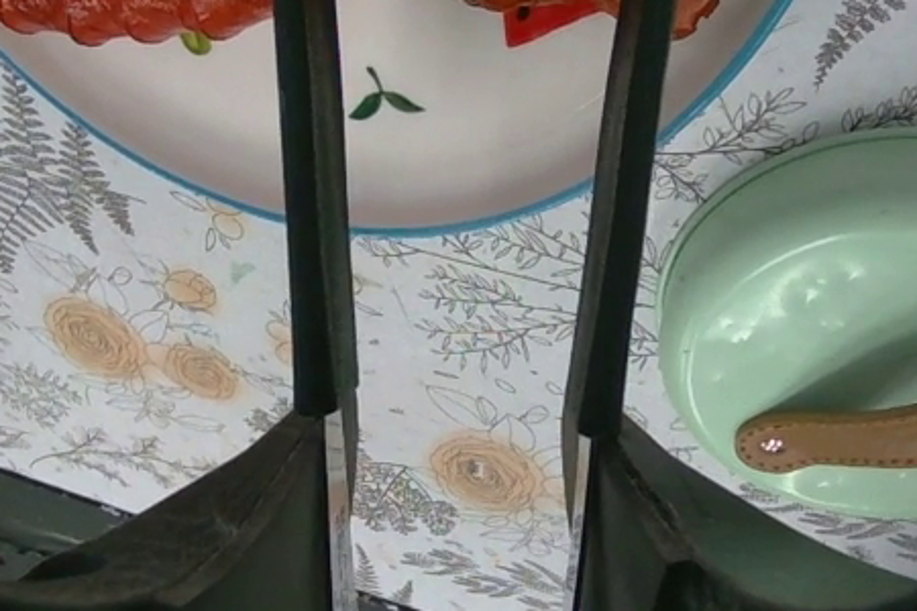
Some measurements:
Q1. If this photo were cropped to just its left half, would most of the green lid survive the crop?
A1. no

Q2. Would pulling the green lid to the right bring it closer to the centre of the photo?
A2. no

